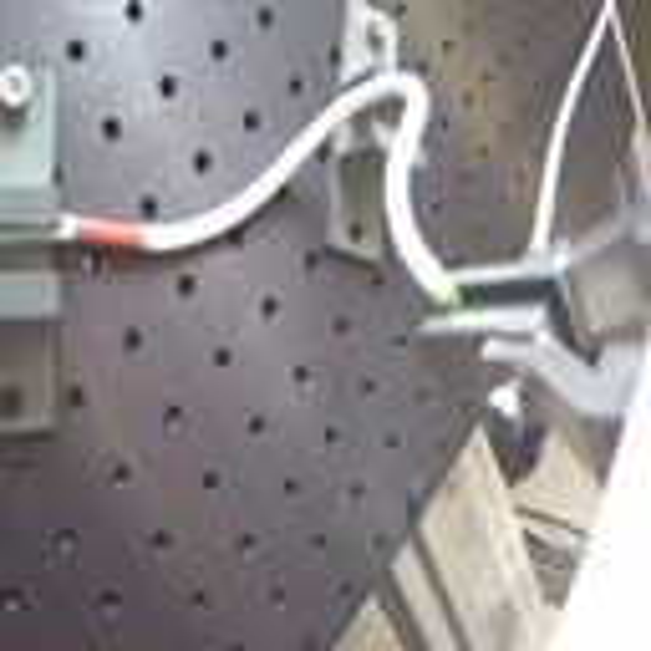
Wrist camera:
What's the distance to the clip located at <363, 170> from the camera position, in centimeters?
Around 22.4 centimeters.

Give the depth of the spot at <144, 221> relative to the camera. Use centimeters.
Around 19.0 centimeters.

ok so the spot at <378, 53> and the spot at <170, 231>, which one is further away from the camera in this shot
The spot at <378, 53>.

